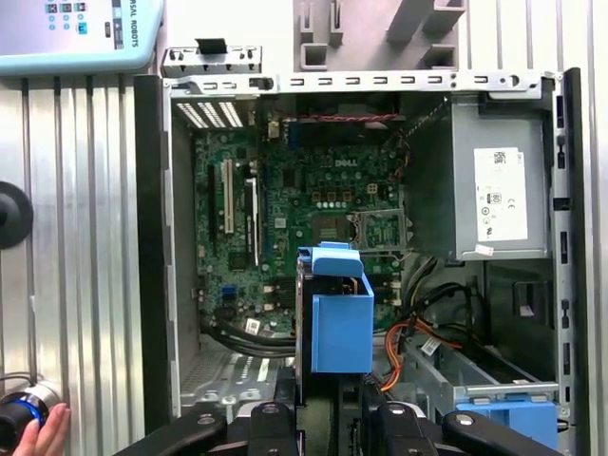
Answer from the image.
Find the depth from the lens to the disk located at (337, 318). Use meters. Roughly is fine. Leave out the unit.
0.12
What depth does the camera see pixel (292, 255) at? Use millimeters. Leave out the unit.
449
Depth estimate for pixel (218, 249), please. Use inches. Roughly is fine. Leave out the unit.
18
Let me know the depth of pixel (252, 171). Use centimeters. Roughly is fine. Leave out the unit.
39
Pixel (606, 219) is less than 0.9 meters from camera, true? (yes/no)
Yes
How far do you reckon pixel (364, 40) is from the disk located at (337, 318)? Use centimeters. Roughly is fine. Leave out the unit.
44
